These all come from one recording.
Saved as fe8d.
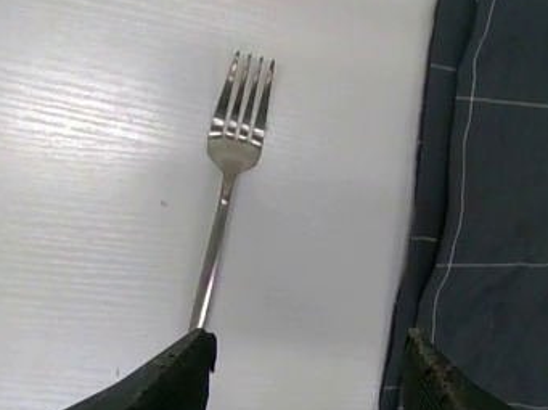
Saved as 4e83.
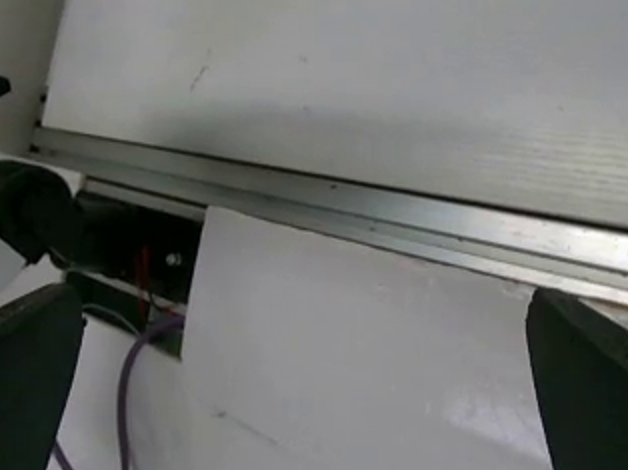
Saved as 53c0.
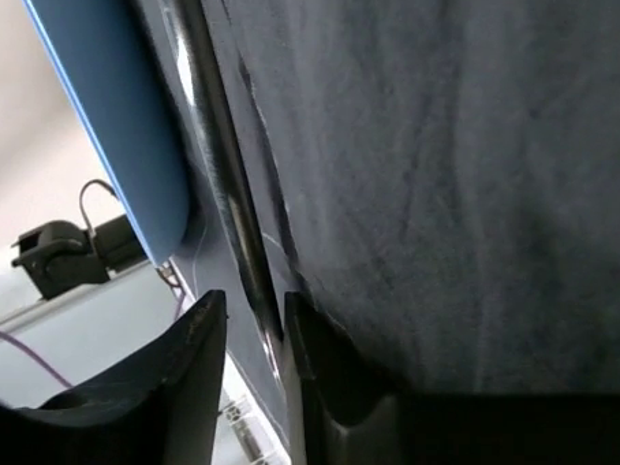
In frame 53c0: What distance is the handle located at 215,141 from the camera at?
108 millimetres
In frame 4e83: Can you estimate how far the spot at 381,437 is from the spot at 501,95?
226 millimetres
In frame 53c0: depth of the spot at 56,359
840 millimetres
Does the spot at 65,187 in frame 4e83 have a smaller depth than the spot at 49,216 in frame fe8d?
no
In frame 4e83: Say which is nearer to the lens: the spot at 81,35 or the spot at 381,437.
the spot at 381,437
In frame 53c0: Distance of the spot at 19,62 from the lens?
732 millimetres
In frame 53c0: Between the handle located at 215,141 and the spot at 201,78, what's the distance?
13 millimetres
